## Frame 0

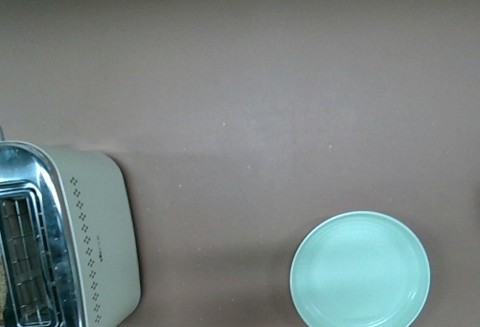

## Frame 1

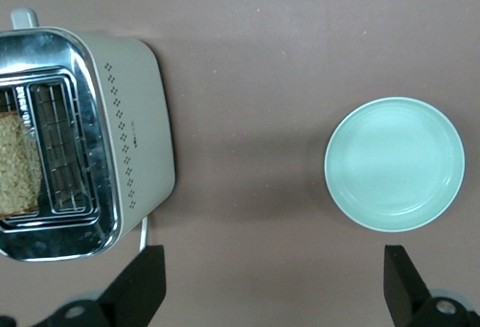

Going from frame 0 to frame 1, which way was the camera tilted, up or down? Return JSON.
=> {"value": "down"}
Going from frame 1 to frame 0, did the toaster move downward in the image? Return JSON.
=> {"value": "yes"}
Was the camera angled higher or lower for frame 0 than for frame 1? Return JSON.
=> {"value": "higher"}
